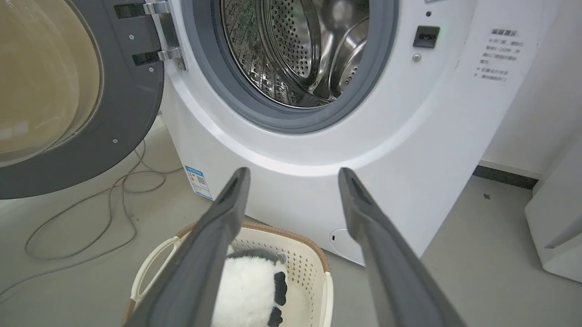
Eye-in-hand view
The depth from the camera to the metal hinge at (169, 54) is 40 centimeters.
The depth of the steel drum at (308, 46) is 67 centimeters.
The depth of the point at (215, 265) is 7 centimeters.
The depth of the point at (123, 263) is 55 centimeters.
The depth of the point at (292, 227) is 54 centimeters.
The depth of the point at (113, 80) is 36 centimeters.
